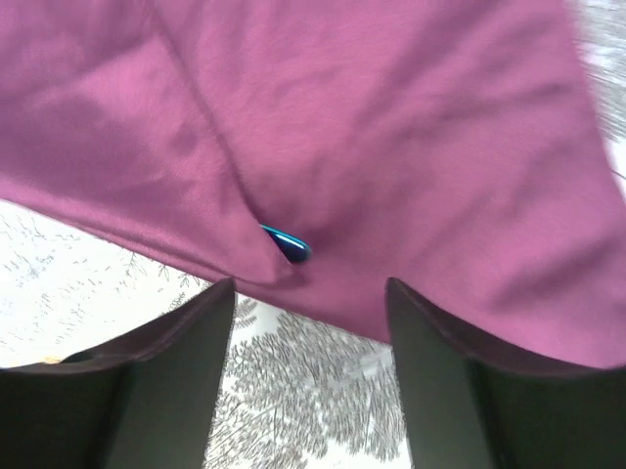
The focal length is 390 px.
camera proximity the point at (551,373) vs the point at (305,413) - The point at (551,373).
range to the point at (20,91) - 176 millimeters.
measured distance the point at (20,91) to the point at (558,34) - 246 millimeters.
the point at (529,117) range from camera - 176 millimeters.
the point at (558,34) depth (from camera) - 170 millimeters.
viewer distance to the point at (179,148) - 182 millimeters.
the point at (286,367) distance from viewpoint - 202 millimeters.
